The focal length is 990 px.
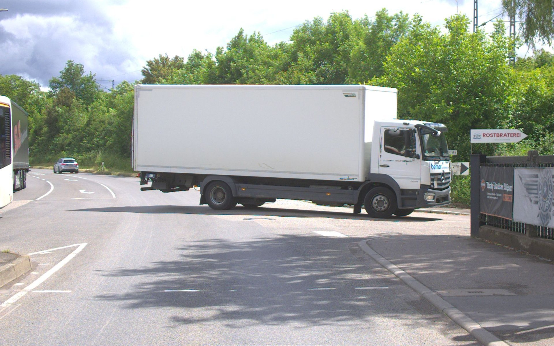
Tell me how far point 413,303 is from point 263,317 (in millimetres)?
1683

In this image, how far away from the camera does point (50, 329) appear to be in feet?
28.1

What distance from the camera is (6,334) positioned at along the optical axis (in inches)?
326

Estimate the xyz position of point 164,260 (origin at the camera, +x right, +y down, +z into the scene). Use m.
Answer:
(-1.58, 1.30, 14.14)

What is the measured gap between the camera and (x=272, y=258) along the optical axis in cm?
1444

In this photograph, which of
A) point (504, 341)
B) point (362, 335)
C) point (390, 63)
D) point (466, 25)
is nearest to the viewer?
point (504, 341)

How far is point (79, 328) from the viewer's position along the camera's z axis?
8.66 meters

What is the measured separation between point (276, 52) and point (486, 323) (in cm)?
5478

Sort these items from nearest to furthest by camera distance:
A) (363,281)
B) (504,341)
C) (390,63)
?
(504,341)
(363,281)
(390,63)

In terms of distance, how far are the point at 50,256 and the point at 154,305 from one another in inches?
206

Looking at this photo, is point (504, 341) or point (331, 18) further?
point (331, 18)

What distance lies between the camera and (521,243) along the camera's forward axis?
48.6 ft

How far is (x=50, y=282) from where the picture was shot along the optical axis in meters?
11.7

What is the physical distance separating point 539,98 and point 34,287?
98.2 ft

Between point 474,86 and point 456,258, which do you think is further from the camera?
point 474,86

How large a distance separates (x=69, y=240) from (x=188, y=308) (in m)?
8.44

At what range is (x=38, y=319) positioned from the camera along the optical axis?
9.04 m

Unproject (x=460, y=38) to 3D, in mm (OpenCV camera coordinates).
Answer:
(6569, -4619, 35121)

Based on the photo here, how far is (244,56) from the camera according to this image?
202 feet

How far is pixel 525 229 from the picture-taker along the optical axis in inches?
582

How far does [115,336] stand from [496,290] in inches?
172

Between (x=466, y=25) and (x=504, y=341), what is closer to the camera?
(x=504, y=341)

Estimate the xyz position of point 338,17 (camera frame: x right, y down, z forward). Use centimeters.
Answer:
(314, -753, 4932)
